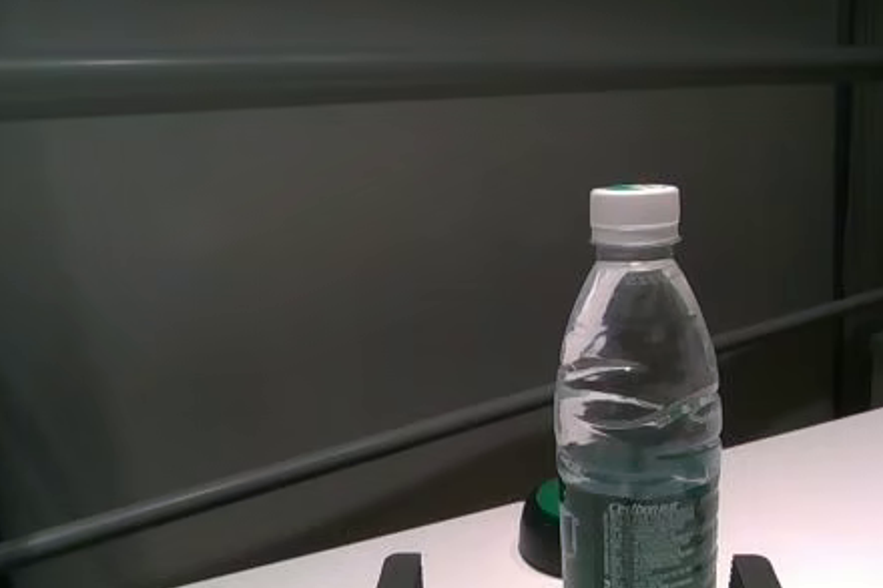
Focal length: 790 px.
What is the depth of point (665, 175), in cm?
113.7
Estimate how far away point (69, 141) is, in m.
0.719
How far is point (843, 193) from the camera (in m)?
1.378
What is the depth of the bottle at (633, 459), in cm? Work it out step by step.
True size ≈ 6.2 cm
Endpoints: (558, 459), (719, 459)
Size in the image = 719 - 558 = 161 px
Distance = focal length * true size / size in the image = 790 * 6.2 / 161 = 30.4 cm
